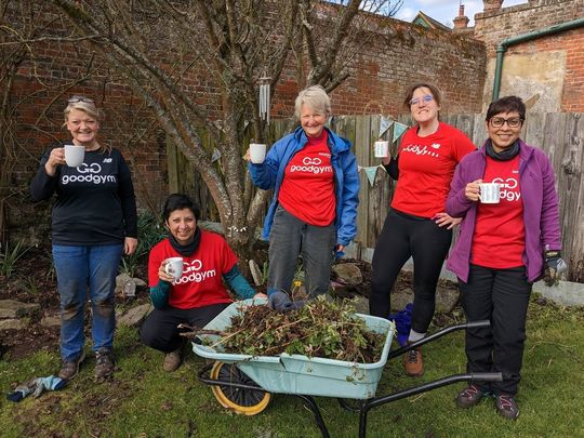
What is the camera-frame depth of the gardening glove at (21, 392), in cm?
272.5
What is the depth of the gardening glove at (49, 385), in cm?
278.5
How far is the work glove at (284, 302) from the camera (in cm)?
222.1
